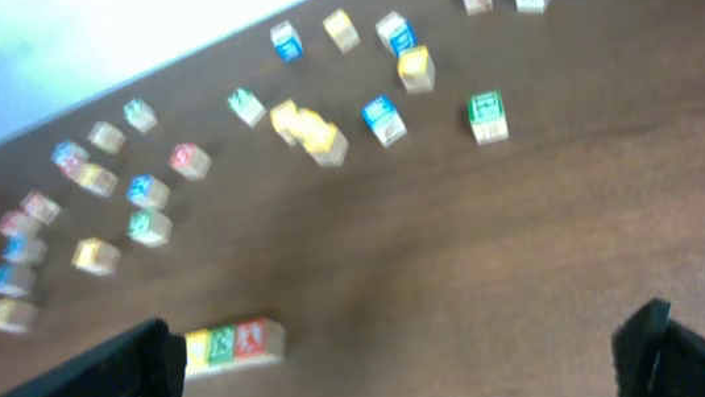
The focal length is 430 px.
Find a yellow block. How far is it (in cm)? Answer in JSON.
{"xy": [197, 336], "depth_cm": 39.2}
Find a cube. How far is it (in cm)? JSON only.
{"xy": [486, 116], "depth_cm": 38.7}
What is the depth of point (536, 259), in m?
0.34
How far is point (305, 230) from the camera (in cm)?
44.4
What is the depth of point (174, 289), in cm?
47.4
